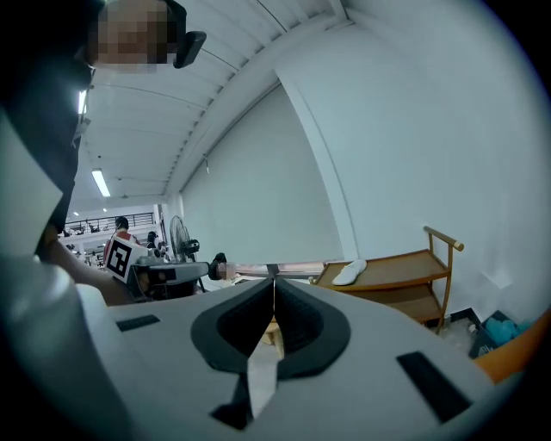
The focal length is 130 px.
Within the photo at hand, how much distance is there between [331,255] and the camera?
1.005 m

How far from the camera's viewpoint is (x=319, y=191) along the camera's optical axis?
1.005 m

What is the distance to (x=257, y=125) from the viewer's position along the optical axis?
1277 millimetres

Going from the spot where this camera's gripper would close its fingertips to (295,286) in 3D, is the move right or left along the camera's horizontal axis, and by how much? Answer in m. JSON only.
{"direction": "right", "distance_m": 0.021}

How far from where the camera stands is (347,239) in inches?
30.09

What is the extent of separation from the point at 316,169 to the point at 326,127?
0.335 m

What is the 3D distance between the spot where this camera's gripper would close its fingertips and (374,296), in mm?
567

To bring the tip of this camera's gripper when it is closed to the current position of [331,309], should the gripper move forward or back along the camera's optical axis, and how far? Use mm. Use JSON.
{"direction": "back", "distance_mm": 52}

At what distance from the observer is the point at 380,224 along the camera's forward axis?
643mm

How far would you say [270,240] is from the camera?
4.417ft

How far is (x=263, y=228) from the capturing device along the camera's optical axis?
138.9cm

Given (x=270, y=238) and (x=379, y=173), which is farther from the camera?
(x=270, y=238)

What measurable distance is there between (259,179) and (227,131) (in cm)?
100.3

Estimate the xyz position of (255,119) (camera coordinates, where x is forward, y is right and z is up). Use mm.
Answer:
(1288, -241, 1136)

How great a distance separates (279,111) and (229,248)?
72.38 inches

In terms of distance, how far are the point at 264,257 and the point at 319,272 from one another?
2.020 ft

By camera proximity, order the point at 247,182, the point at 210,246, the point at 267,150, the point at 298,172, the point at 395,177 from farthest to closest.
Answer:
1. the point at 210,246
2. the point at 247,182
3. the point at 267,150
4. the point at 298,172
5. the point at 395,177

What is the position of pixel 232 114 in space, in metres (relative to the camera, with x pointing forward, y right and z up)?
(1.397, -0.578, 1.358)

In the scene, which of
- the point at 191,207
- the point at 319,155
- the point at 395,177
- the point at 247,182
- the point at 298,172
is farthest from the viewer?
the point at 191,207

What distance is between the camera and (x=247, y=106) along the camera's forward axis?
132.1cm

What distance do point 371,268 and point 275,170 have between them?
1101 millimetres

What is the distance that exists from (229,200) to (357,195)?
1.493m

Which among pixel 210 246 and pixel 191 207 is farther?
pixel 191 207

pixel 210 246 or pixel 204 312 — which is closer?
pixel 204 312

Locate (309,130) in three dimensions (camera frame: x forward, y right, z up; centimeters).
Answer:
(81.3, 23.7, 62.1)

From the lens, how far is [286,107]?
1.059m

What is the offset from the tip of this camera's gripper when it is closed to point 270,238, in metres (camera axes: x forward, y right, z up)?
(1.235, -0.049, -0.160)
